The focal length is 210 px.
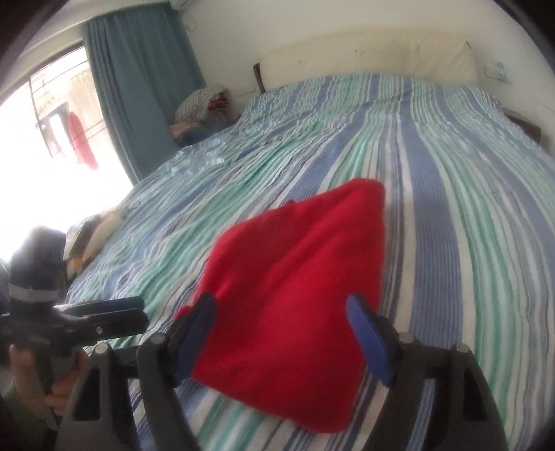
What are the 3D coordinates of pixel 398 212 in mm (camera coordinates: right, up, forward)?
(152, 34, 243)

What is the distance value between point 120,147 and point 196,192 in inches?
59.36

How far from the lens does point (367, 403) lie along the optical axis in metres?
0.11

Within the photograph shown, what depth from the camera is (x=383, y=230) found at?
204 mm

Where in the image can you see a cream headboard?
(364,59)

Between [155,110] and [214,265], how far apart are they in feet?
6.44

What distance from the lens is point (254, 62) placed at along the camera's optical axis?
56.09 inches

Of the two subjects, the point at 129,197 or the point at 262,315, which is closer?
the point at 262,315

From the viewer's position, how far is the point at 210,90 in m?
1.67

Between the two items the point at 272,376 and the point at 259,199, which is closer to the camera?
the point at 272,376

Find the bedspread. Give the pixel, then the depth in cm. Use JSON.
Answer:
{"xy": [434, 208], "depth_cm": 22.2}

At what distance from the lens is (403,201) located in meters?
0.25

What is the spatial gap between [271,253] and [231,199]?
0.23 meters

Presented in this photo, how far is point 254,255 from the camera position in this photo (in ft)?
0.74

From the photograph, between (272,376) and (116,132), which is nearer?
(272,376)

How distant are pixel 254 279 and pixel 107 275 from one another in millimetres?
403

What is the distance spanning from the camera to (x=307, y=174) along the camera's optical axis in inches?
15.63

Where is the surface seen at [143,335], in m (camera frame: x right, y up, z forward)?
(-0.176, -0.126, 0.216)

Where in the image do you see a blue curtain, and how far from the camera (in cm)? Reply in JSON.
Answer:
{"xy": [139, 87], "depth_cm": 123.1}

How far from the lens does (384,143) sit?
418mm
